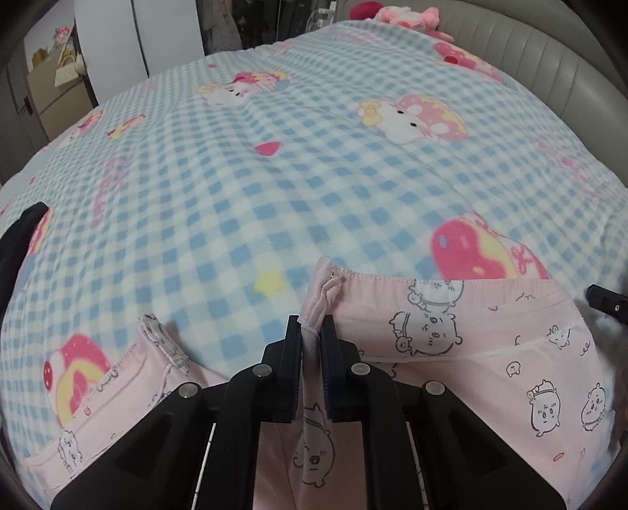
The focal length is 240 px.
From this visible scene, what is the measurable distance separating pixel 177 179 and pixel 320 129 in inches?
7.02

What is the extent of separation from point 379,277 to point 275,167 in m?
0.151

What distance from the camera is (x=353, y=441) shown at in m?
0.090

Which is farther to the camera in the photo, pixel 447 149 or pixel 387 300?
pixel 447 149

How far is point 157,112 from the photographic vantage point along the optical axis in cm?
38.2

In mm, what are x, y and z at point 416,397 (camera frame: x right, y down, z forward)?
(35, 45, 64)

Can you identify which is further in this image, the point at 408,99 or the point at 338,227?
the point at 408,99

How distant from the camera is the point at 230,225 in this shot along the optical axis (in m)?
0.180

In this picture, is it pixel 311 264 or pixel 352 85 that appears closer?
pixel 311 264

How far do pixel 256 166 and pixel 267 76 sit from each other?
379mm

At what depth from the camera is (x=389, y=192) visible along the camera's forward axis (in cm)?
19.8

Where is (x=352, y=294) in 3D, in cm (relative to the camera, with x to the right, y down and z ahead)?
(2.6, 1.9, 13.5)

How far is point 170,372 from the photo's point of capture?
0.106m

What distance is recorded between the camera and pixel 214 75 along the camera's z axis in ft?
1.518

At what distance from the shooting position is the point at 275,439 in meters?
0.092

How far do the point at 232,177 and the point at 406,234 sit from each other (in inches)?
6.52

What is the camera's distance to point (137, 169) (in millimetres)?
253

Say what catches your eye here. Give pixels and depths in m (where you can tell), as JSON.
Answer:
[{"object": "blue-and-white checked blanket", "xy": [274, 176], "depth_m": 0.213}, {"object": "pink garment", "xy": [451, 353], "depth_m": 0.116}, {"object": "pink plush toy", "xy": [404, 15]}]
